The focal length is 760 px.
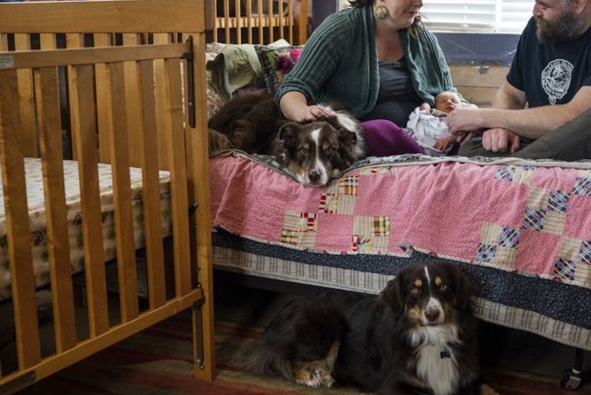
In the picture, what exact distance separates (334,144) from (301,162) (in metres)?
0.11

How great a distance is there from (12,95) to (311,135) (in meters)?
0.92

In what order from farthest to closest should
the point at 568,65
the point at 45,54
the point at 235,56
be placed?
1. the point at 235,56
2. the point at 568,65
3. the point at 45,54

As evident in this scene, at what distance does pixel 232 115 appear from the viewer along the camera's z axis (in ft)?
8.67

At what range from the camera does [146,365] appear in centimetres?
222

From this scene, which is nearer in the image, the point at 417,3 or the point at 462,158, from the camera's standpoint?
the point at 462,158

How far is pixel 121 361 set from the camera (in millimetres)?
2241

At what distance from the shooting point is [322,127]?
2.25m

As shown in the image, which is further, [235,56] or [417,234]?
[235,56]

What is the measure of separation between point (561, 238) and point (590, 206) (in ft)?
0.35

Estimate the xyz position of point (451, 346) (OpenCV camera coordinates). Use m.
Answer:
(0.39, 0.37, 1.86)

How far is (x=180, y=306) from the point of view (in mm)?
2038

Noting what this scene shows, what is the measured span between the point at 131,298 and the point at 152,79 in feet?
1.78

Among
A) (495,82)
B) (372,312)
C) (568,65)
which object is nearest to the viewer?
(372,312)

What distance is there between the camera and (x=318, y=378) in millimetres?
2060

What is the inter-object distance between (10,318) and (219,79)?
45.0 inches

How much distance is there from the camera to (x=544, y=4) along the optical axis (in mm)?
2338

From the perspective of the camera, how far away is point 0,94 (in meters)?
1.51

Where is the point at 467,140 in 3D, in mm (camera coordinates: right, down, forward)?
(572, -190, 2488)

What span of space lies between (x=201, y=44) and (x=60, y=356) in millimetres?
829

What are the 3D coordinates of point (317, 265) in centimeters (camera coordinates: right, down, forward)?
(7, 20, 224)

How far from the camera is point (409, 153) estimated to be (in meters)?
2.54

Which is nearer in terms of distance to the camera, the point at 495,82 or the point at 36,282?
the point at 36,282
